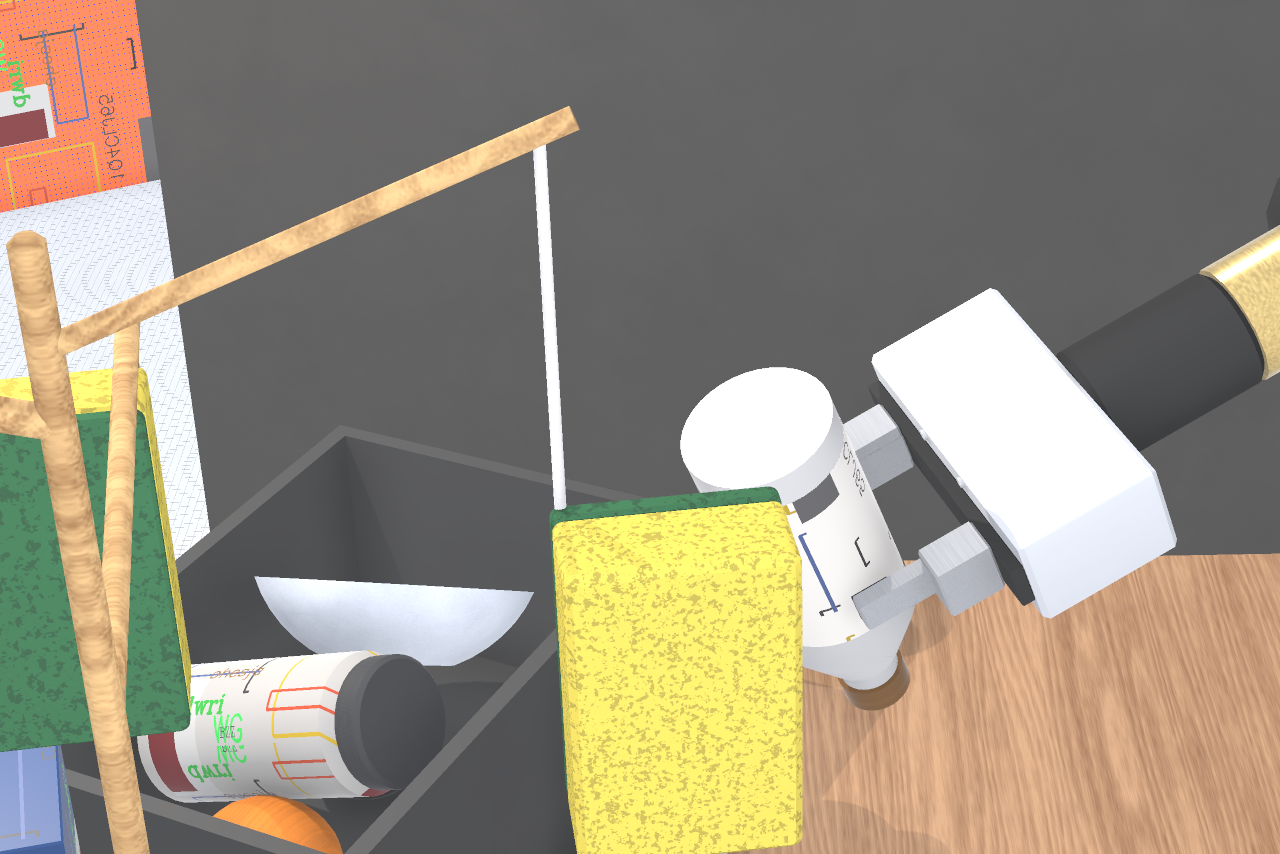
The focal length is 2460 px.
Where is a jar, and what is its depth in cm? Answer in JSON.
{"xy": [300, 729], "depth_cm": 105.7}
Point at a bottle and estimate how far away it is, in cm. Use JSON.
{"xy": [823, 513], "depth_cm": 97.0}
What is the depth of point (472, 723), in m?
1.040
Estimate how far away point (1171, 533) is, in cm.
99.4
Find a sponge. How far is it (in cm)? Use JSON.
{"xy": [680, 672], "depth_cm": 57.3}
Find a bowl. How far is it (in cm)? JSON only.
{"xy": [393, 617], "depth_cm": 111.0}
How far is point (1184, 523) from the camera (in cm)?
165.6
